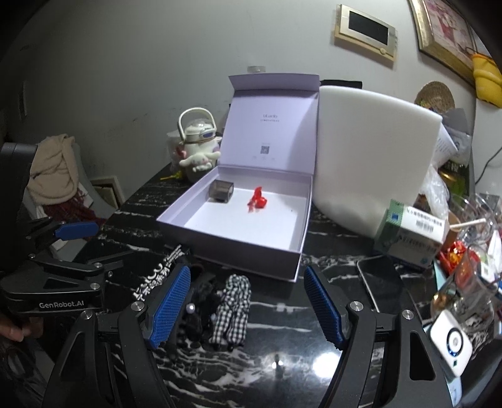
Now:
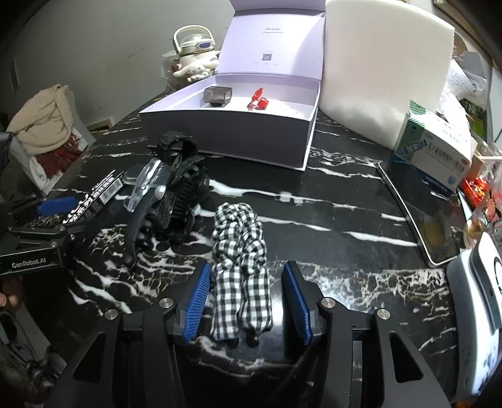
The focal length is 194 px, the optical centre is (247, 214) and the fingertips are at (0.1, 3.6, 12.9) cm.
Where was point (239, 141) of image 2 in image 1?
[244, 260]
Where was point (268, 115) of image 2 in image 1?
[266, 247]
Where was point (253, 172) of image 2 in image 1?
[256, 285]
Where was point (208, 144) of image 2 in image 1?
[218, 257]
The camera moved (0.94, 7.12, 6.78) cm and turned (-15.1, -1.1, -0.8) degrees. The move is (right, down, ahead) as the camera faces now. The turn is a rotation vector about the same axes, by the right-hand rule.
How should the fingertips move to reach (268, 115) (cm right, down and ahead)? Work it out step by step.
Same point in image 1: (266, 247)
Lens distortion: too large to triangulate
Depth by eye ≈ 16.4 cm
Right of the camera ≈ 2.0 cm
Down from the camera ≈ -9.2 cm
From the fingertips = (right, down, depth) - fingertips = (2.0, -9.2, 16.4) - (0.1, 3.6, 12.9) = (1.9, -12.8, 3.5) cm
Would closing now pinch that exact spot? no
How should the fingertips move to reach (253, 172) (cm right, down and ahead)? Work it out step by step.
Same point in image 1: (256, 285)
Lens distortion: too large to triangulate
Depth by eye ≈ 19.8 cm
Right of the camera = (x - centre x) × depth / focal length = (253 - 247) × 19.8 / 194 = 0.6 cm
Down from the camera = (y - centre y) × depth / focal length = (172 - 214) × 19.8 / 194 = -4.3 cm
From the fingertips = (right, down, depth) - fingertips = (0.6, -4.3, 19.8) - (0.1, 3.6, 12.9) = (0.5, -7.9, 6.9) cm
Would closing now pinch that exact spot? no
